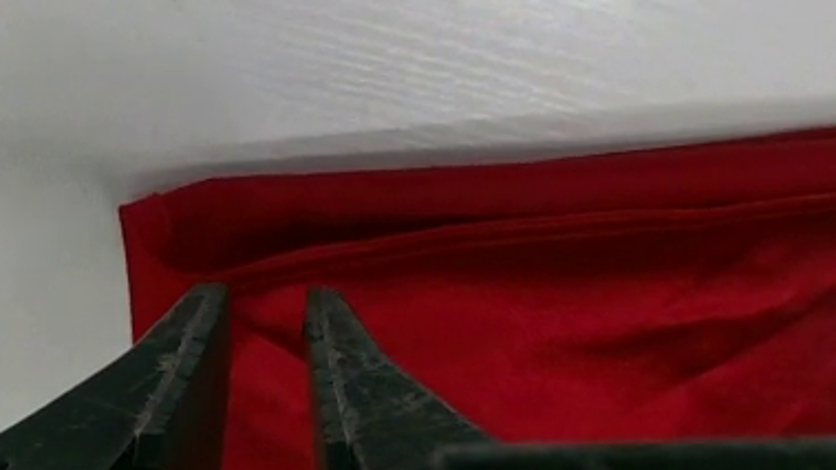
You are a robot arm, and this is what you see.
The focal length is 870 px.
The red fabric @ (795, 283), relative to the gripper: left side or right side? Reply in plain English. The red fabric @ (795, 283) is positioned to the gripper's right.
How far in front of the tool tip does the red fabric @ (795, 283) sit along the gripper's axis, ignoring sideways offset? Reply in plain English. Measured along the approach axis, the fingertips are short of the red fabric @ (795, 283) by 1.7 inches.
